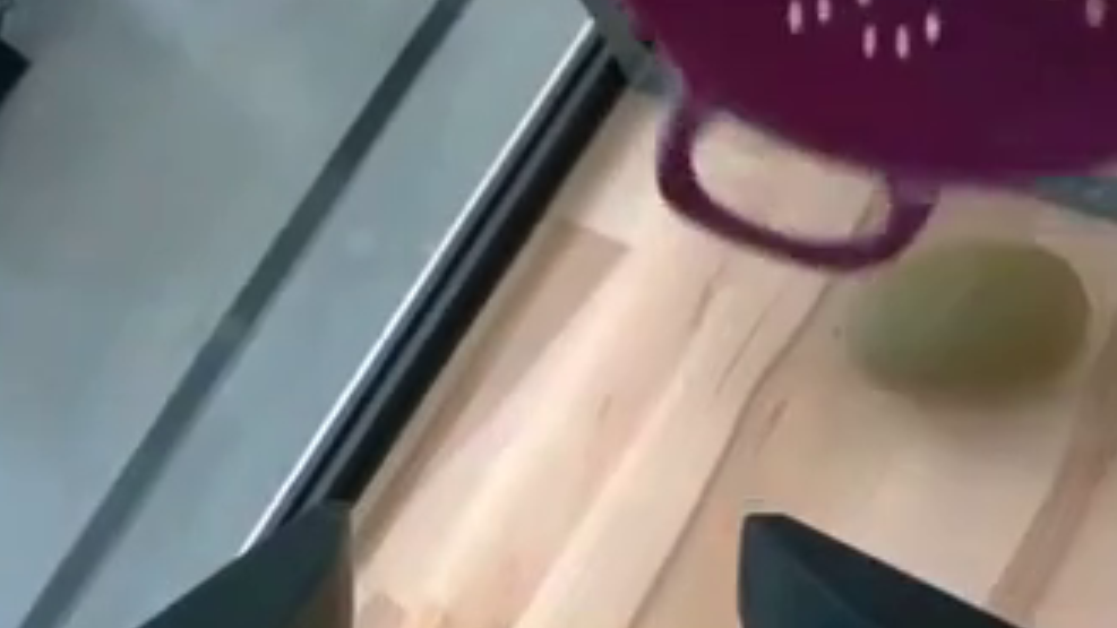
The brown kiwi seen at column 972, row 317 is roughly 7 cm across.
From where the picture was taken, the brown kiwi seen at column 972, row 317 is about 32 cm away.
